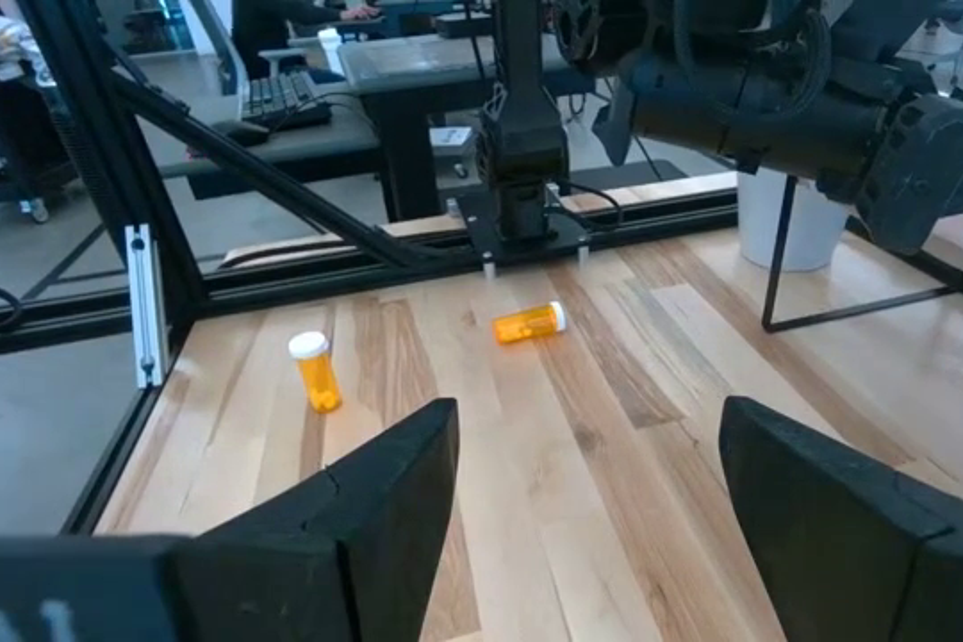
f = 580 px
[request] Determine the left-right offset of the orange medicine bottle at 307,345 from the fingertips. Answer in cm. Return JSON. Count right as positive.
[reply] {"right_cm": -18.2}
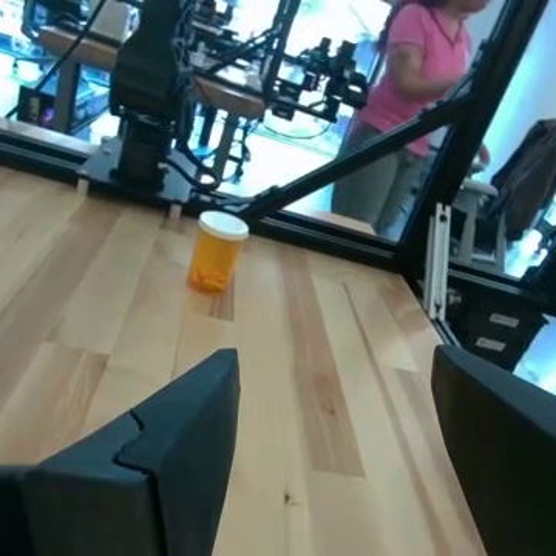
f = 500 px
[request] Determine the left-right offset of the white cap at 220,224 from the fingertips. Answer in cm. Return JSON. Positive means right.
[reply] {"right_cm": -7.3}
